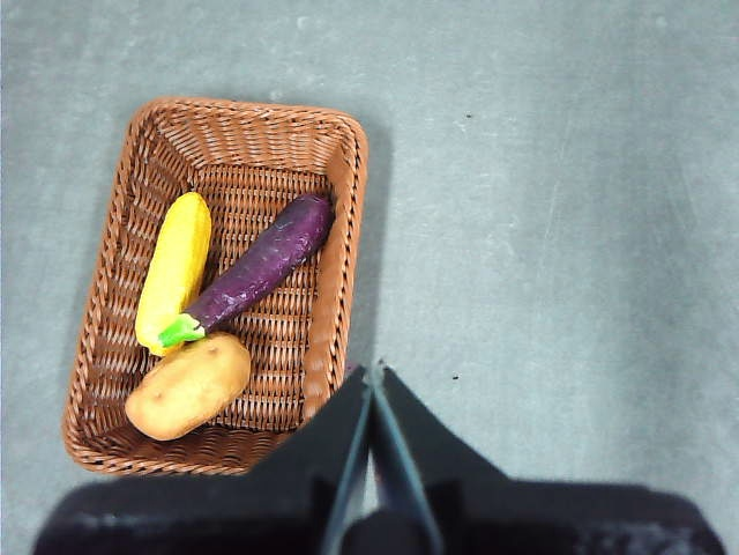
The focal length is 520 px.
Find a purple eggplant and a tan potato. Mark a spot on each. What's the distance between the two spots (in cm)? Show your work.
Purple eggplant: pixel (260, 265), depth ≈ 39.5 cm
Tan potato: pixel (188, 386), depth ≈ 36.2 cm
Offset across the image ≈ 9.4 cm
Depth offset = 39.5 - 36.2 = 3.3 cm
Straight-line distance = sqrt(offset across the image^2 + depth offset^2) = sqrt(9.4^2 + 3.3^2) = 10.0 cm
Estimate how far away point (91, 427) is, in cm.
37.6
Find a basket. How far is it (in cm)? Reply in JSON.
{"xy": [341, 174], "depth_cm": 42.9}
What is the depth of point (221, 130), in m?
0.43
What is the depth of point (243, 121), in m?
0.42
